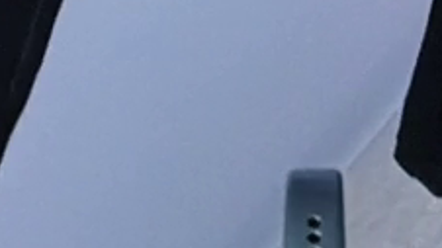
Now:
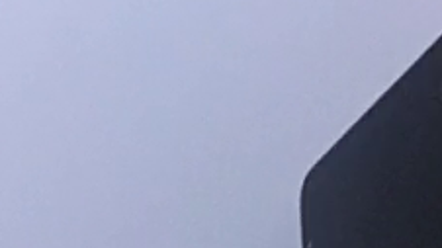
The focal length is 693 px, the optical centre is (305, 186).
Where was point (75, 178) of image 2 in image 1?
[14, 197]
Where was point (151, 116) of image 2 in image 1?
[88, 130]
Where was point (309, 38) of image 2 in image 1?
[246, 43]
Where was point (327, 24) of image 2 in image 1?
[264, 29]
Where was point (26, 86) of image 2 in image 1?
out of view
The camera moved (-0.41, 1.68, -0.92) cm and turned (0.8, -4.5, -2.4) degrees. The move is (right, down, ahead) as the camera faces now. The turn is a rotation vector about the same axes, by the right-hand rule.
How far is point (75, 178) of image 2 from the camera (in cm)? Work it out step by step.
Match in image 1: (14, 197)
Lens distortion: too large to triangulate
Depth ~ 69.0 cm
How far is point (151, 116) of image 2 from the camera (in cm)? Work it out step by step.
Match in image 1: (88, 130)
Lens distortion: too large to triangulate
Depth ~ 70.1 cm
